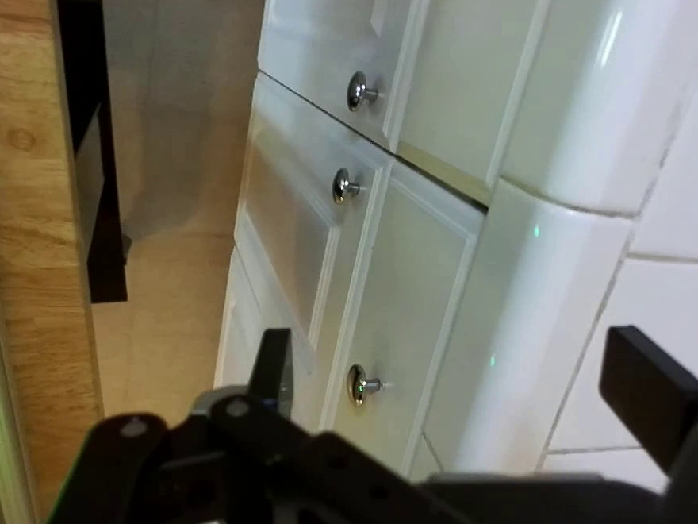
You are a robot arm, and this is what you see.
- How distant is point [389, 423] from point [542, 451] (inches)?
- 4.6 in
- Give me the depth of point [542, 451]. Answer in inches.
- 11.8 in
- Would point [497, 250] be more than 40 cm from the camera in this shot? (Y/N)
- N
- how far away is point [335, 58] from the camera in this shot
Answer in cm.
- 57.1 cm
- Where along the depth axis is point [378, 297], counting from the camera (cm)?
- 42.7 cm
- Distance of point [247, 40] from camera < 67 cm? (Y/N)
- N
